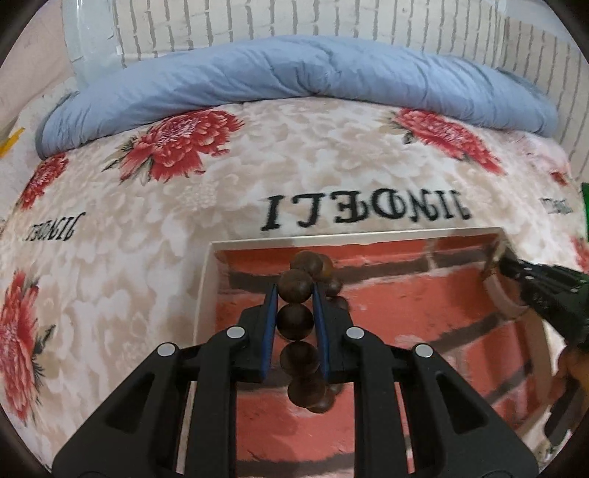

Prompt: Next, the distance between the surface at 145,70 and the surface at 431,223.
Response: 741 millimetres.

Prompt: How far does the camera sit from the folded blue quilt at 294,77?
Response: 422 millimetres.

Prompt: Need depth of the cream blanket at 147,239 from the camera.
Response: 219 millimetres.

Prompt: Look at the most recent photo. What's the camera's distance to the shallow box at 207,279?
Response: 164 millimetres.

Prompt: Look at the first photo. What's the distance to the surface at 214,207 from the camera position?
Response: 249 millimetres.

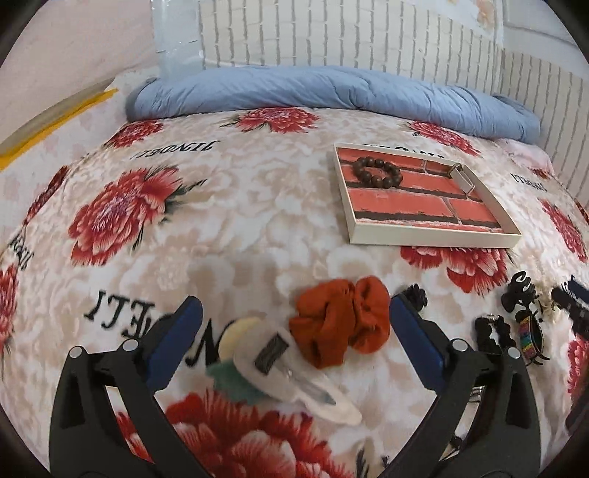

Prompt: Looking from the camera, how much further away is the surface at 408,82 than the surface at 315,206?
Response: 397 millimetres.

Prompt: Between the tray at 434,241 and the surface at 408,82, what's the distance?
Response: 858 millimetres.

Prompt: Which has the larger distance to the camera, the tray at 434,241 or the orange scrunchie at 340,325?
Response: The tray.

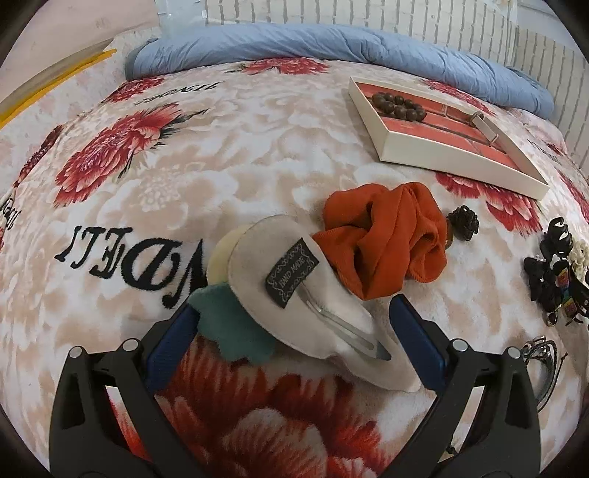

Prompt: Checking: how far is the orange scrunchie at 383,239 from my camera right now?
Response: 100 millimetres.

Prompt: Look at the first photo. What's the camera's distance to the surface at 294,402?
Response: 97 millimetres.

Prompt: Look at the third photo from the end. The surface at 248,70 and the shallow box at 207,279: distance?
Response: 464 millimetres.

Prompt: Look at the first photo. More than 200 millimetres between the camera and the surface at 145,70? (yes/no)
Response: Yes.

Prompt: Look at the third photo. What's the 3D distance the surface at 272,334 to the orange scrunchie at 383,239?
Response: 65 millimetres.

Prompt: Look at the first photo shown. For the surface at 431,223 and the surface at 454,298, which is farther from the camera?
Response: The surface at 431,223.

